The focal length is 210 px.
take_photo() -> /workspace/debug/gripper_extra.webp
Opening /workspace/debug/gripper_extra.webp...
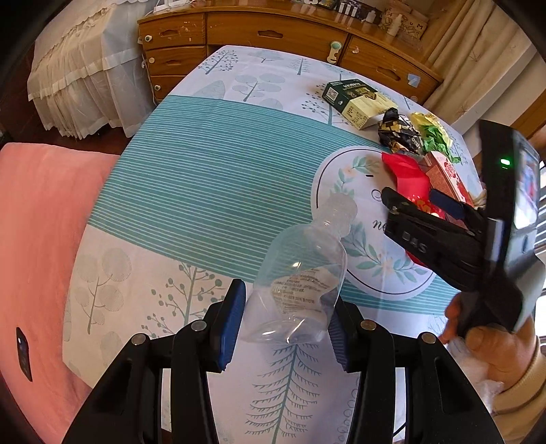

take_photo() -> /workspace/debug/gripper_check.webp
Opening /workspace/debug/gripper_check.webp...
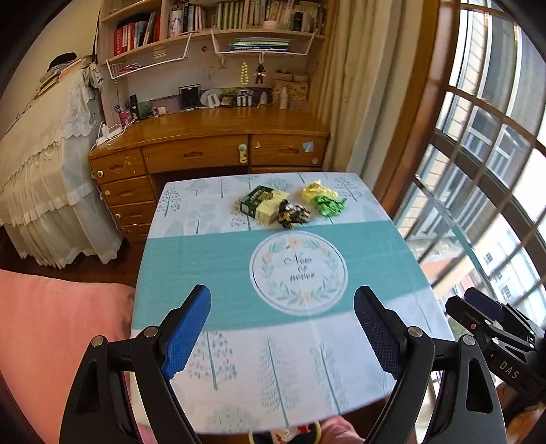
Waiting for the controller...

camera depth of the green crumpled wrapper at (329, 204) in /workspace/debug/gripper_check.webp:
53.3cm.
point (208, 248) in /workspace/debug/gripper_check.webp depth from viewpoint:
45.8cm.
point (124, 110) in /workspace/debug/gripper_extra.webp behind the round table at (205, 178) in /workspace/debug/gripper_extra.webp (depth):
51.2cm.
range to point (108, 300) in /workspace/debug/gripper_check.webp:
44.7cm.
